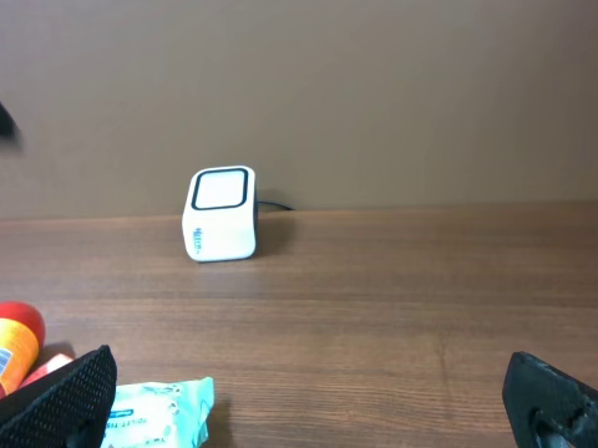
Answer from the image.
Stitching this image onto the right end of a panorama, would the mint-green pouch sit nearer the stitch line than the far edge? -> yes
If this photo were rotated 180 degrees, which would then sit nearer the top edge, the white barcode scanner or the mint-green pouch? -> the mint-green pouch
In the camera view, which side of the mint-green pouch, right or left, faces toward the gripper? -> right
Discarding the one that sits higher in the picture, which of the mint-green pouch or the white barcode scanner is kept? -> the mint-green pouch
